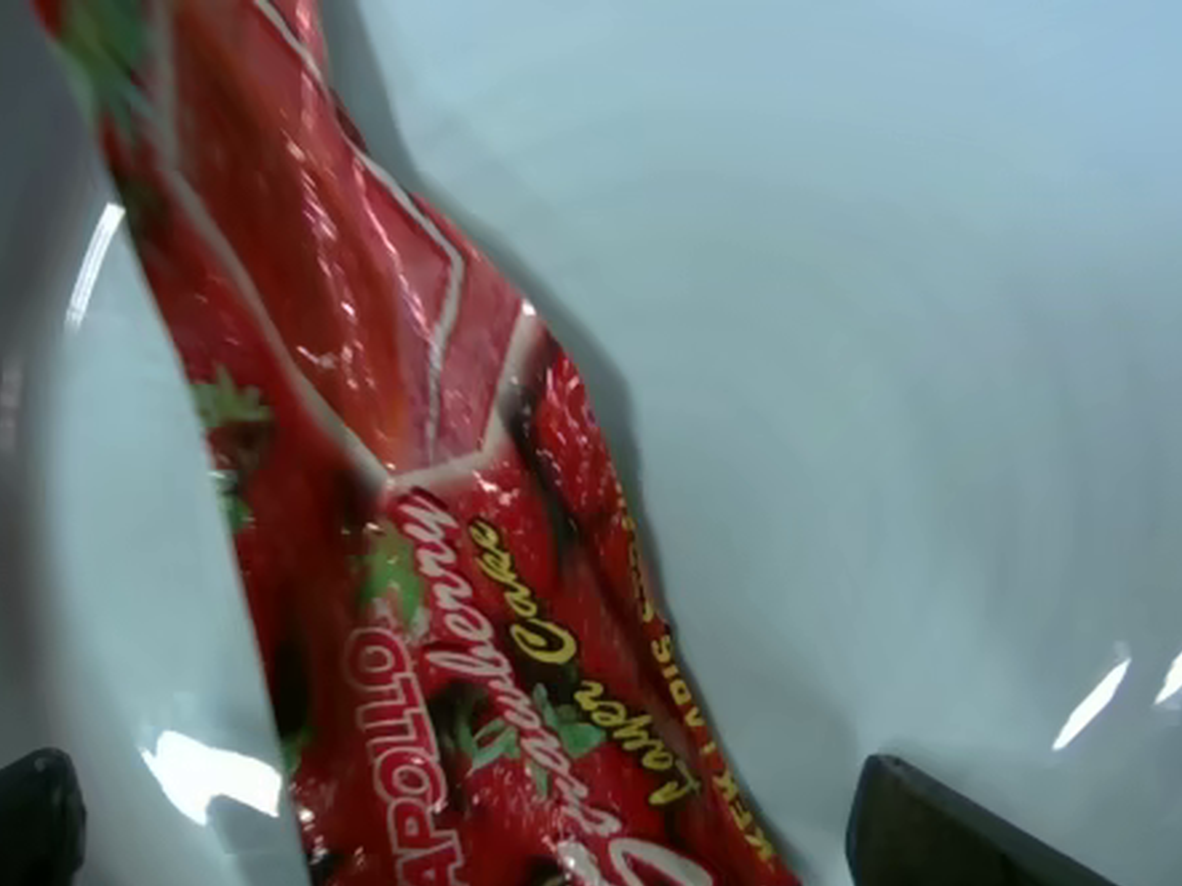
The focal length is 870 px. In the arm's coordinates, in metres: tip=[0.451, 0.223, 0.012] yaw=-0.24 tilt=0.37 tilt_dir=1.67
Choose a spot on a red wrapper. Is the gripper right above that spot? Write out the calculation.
Red wrapper: pixel (529, 817)
Going straight down, the gripper lands at: (466, 782)
Offset right in the image ≈ 0.007 m
Offset up in the image ≈ -0.003 m
Image right, in the arm's axes = (cos(yaw), sin(yaw)) = (cos(-0.24), sin(-0.24)) = (0.971, -0.238)
Image up, in the arm's axes = (-sin(yaw), cos(yaw)) = (0.238, 0.971)
Move = offset right · image right + offset up · image up = 0.007 · (0.971, -0.238) + (-0.003) · (0.238, 0.971) = (0.006, -0.005) m
Target = tip + move = (0.451, 0.223) + (0.006, -0.005) = (0.457, 0.218) m
Length of the move = √(0.006² + (-0.005)²) = 0.008 m
Lined up (within 0.02 m)? 0.008 < 0.02, so yes
